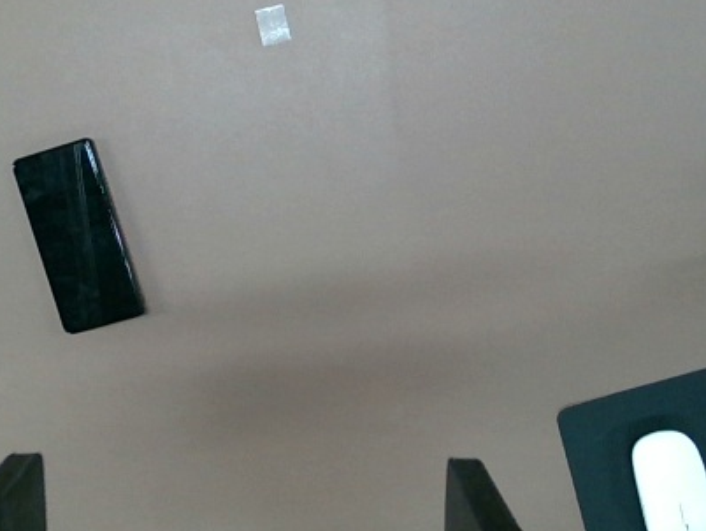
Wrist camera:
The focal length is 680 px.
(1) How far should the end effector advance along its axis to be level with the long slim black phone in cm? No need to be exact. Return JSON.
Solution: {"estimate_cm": 41}
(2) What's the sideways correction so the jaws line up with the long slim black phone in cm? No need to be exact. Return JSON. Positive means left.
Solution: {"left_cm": 17}
